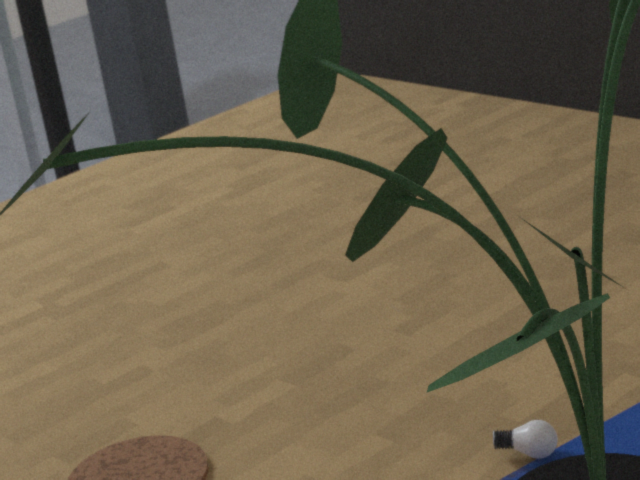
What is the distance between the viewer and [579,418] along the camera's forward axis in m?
0.590

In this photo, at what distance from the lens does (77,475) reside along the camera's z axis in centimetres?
86.0

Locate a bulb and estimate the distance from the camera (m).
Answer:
[528,439], 0.800 m

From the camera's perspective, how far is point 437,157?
0.600 m

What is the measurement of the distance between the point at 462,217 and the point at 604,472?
0.146 metres

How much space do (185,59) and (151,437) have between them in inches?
157.97

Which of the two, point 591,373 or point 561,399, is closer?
point 591,373

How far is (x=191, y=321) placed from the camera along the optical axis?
3.441 ft

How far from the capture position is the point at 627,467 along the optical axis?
641 mm

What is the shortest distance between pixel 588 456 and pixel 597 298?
120 millimetres

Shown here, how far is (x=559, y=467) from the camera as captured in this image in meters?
0.649

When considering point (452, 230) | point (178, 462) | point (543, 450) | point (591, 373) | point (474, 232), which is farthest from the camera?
point (452, 230)

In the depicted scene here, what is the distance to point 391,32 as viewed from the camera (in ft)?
4.993

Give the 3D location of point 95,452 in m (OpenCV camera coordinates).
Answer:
(-0.143, 0.135, 0.882)

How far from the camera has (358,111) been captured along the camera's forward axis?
4.798 ft

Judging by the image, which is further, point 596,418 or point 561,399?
point 561,399

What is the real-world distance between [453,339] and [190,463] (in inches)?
8.48

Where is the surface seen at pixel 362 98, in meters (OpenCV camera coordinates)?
(0.046, -0.154, 1.502)
